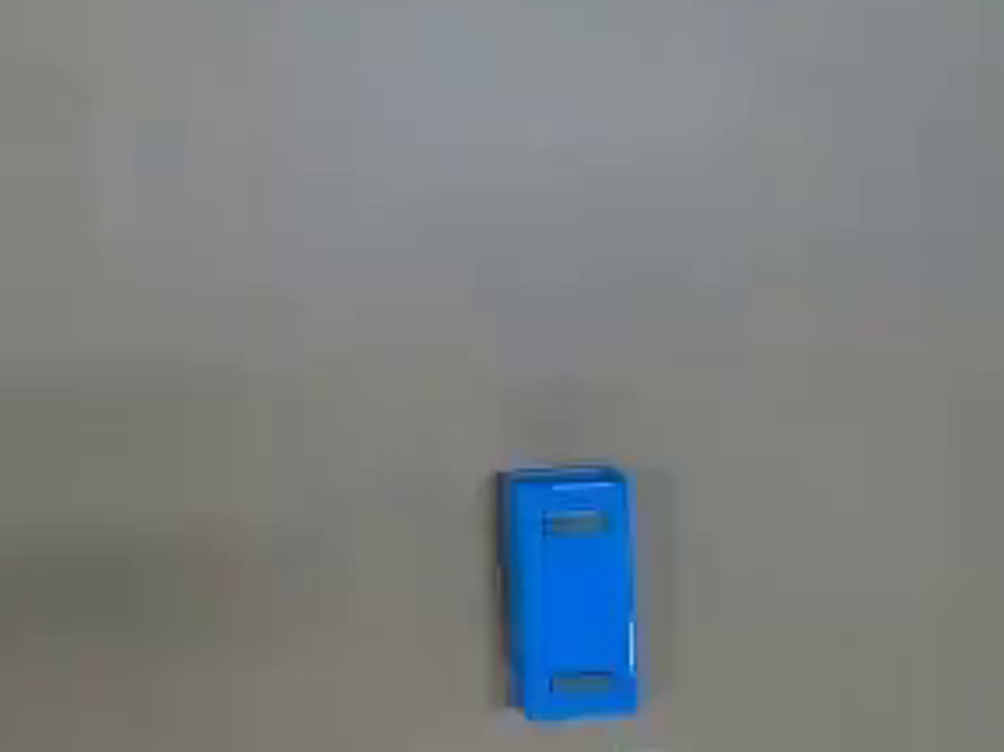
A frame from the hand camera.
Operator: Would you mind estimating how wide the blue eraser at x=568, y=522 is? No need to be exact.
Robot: 6cm
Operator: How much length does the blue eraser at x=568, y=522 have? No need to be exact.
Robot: 11cm
